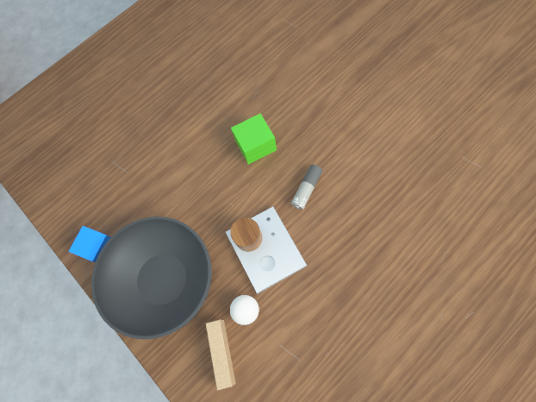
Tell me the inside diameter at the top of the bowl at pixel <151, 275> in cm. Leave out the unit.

15.9

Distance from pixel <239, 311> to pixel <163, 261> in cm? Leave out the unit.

14.8

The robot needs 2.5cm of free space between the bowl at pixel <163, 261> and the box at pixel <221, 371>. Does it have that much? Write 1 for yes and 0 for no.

0

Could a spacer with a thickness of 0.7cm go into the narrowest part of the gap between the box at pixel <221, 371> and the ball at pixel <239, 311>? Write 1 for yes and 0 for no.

1

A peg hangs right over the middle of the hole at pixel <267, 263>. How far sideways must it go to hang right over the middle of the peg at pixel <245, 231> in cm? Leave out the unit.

4.7

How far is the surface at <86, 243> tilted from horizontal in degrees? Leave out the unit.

0

